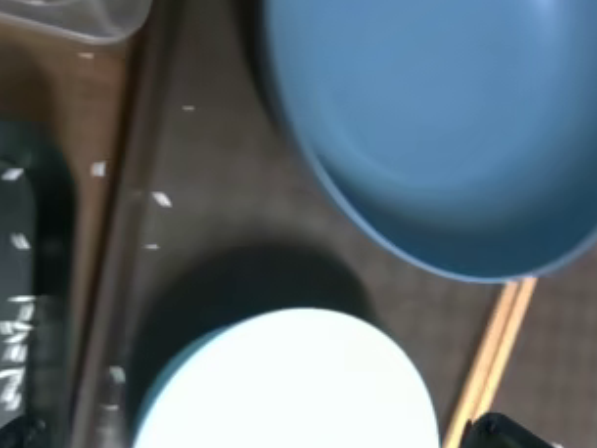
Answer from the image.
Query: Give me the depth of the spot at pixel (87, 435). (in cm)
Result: Close to 23.3 cm.
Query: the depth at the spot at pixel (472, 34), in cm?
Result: That's 31.6 cm.
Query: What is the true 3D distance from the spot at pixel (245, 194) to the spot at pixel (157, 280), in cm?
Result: Just about 5.1 cm.
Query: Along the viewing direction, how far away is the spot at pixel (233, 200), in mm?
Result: Estimated at 261 mm.
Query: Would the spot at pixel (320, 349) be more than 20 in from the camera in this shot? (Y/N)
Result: N
